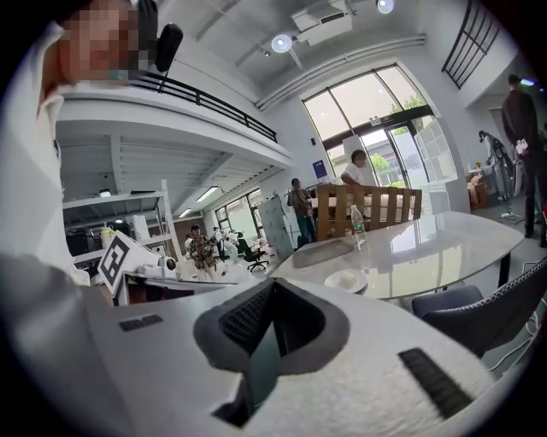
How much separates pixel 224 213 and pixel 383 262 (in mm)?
5535

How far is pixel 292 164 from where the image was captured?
3.693m

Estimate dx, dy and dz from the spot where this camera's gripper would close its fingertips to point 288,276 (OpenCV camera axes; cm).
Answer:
(7.4, 25.9, 48.9)

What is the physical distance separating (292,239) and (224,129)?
3023 millimetres

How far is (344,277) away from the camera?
40.6 centimetres

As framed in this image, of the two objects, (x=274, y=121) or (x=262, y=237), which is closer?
(x=274, y=121)

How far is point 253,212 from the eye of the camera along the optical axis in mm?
4977

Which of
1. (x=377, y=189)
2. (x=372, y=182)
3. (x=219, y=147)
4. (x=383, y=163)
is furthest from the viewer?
(x=383, y=163)

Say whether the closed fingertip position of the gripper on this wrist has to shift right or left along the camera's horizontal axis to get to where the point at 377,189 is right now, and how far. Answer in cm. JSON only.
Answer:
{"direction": "right", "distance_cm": 100.7}

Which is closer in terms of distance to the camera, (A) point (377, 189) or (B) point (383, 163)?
(A) point (377, 189)

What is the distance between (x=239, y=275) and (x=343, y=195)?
3295 mm

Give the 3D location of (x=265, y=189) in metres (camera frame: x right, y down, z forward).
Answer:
(-0.321, -0.838, 4.294)

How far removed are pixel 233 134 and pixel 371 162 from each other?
11.148 feet

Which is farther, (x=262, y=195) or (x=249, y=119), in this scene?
(x=262, y=195)

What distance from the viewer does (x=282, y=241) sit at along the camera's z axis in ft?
12.231

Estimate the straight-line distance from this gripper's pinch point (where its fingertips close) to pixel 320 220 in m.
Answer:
1.200

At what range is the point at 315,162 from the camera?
10.964ft

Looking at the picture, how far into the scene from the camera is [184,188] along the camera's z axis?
3224 mm

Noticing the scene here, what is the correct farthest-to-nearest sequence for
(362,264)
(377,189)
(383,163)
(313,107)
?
(313,107)
(383,163)
(377,189)
(362,264)

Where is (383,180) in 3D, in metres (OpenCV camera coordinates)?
(2.843, -0.873, 2.737)

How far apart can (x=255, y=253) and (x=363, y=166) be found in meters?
3.076

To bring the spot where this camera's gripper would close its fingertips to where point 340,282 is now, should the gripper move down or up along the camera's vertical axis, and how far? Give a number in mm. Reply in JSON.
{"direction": "down", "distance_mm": 197}

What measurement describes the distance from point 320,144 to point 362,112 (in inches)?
64.44

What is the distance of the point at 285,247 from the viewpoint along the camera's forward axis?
3.707 m

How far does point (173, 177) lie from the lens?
250.8cm

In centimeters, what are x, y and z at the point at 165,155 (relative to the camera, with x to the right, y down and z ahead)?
(-196.9, -104.6, 178.7)

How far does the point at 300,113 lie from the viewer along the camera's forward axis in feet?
10.986
